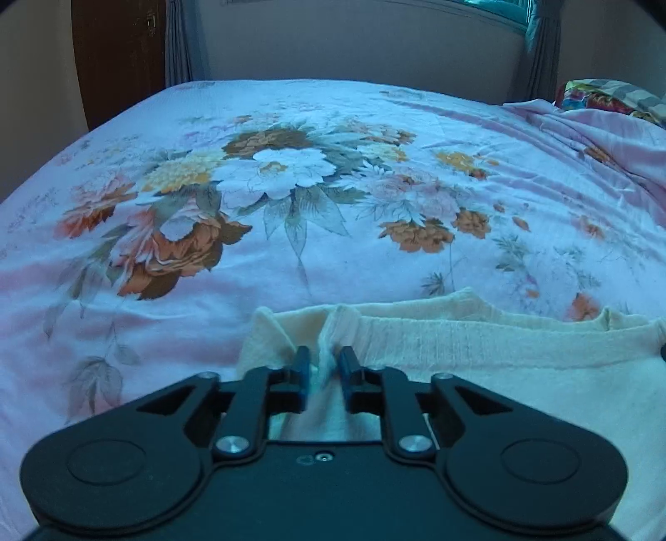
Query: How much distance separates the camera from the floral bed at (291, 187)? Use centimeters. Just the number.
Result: 29.2
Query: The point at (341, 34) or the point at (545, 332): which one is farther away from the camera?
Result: point at (341, 34)
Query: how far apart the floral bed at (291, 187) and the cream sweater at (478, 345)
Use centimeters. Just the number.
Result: 22.0
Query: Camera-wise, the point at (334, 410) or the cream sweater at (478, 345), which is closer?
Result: point at (334, 410)
